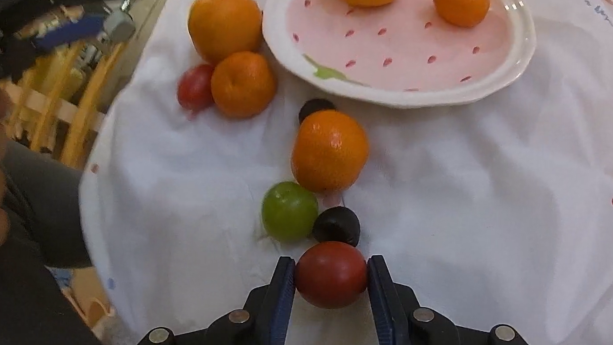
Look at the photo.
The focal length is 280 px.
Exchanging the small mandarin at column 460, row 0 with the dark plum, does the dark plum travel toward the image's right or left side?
Right
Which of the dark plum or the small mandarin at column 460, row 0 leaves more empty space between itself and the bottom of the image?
The small mandarin
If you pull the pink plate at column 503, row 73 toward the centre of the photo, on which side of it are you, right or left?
Left
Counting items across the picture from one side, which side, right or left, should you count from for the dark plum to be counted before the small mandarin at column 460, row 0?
Left
